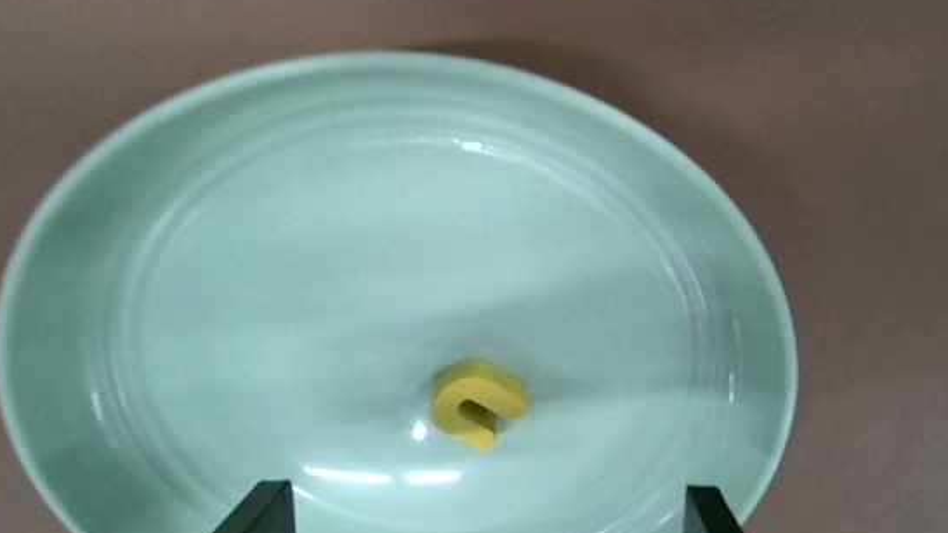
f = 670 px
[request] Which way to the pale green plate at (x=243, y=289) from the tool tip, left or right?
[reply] Left.
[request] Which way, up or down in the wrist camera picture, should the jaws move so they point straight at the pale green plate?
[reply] Up.
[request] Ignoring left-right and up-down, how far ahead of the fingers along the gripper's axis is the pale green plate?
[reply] Roughly 1.6 cm.
